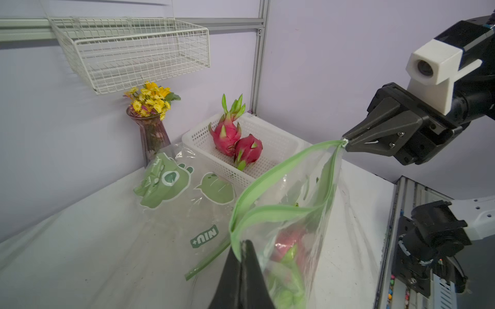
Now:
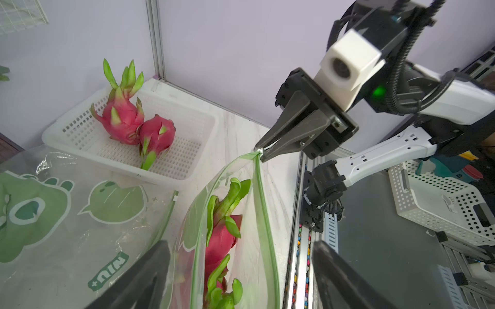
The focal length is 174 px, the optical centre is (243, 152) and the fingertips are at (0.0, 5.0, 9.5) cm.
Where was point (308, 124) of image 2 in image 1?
[397, 121]
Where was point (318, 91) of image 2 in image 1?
[411, 98]
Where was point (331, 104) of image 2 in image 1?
[426, 109]
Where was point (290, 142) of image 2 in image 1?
[376, 135]
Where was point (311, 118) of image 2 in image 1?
[400, 116]
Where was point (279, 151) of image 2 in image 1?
[364, 144]
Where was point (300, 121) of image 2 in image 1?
[388, 119]
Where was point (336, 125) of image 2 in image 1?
[432, 126]
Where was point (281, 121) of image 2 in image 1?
[368, 119]
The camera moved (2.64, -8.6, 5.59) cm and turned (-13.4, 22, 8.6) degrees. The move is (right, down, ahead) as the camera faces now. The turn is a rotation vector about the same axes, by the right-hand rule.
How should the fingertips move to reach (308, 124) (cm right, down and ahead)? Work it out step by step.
Same point in image 1: (397, 121)
Lens distortion: small
Without the rotation = (397, 121) rotated by (13.4, -22, -8.6) degrees = (304, 72)
Parallax in y = 72 - 124 = -52 px
Pixels from centre = 72 - 152 = -80 px
Depth = (focal length × move down - pixels from centre × move ahead) / parallax = (174 × (-8.6) - (-80) × 5.59) / (-52) = (-1496.4 - (-447.2)) / (-52) = -1049.2 / (-52) = 20.2 cm
Right of the camera ≈ 7.6 cm
Down from the camera ≈ -3.1 cm
From the fingertips = (right, down, depth) - fingertips = (7.6, -3.1, 20.2) - (0.0, 5.0, 9.5) = (7.6, -8.1, 10.7) cm
Between the fingers? no
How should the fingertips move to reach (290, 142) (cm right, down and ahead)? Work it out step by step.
Same point in image 1: (376, 135)
Lens distortion: small
Without the rotation = (376, 135) rotated by (13.4, -22, -8.6) degrees = (289, 86)
Parallax in y = 86 - 142 = -56 px
Pixels from centre = 86 - 152 = -66 px
Depth = (focal length × move down - pixels from centre × move ahead) / parallax = (174 × (-8.6) - (-66) × 5.59) / (-56) = (-1496.4 - (-368.94)) / (-56) = -1127.46 / (-56) = 20.1 cm
Right of the camera = (x - centre x) × depth / focal length = (290 - 243) × 20.1 / 174 = 5.4 cm
Down from the camera = (y - centre y) × depth / focal length = (142 - 152) × 20.1 / 174 = -1.2 cm
From the fingertips = (right, down, depth) - fingertips = (5.4, -1.2, 20.1) - (0.0, 5.0, 9.5) = (5.4, -6.2, 10.6) cm
Between the fingers? no
